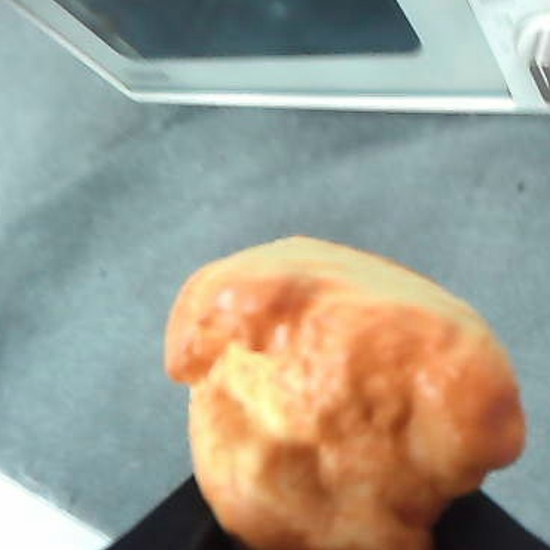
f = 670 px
the golden-brown bread at (341, 419) breadth ... 4 cm
the oven at (283, 14) or the golden-brown bread at (341, 419) farther away ... the oven
